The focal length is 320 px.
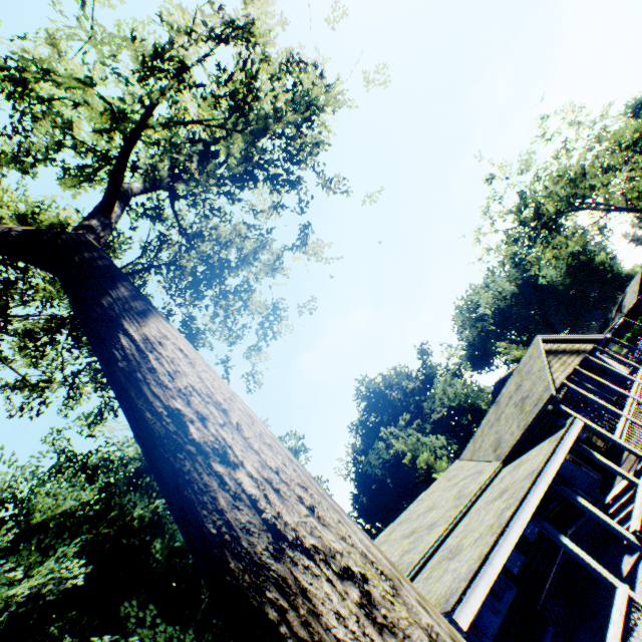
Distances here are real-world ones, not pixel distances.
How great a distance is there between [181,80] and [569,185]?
1543 inches

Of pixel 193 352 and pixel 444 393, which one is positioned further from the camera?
pixel 444 393

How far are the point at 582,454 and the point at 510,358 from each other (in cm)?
5709

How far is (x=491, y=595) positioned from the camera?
1017 cm

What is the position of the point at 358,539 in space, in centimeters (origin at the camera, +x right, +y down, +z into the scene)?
(13, 74, 108)

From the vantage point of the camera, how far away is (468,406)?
4959cm

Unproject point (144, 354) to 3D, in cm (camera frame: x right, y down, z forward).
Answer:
(-97, 19, 178)

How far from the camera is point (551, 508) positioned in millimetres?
14328

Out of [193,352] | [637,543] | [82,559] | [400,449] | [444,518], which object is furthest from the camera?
[400,449]

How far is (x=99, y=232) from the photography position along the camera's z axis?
4.03 meters

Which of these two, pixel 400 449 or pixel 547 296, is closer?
pixel 400 449

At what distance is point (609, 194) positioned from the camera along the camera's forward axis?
121ft

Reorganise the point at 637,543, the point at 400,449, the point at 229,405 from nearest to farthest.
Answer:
the point at 229,405
the point at 637,543
the point at 400,449

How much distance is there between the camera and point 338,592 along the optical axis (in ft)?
2.97

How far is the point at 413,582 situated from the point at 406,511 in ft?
30.5

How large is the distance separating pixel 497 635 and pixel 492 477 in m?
6.55

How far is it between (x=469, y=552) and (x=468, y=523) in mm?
3148

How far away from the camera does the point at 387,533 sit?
16.6 meters

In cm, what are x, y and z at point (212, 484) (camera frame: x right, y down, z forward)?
(-41, 61, 120)

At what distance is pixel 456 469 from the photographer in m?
19.9

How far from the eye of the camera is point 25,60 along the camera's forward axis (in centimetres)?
389

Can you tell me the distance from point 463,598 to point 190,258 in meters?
12.0

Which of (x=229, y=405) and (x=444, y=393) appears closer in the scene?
(x=229, y=405)
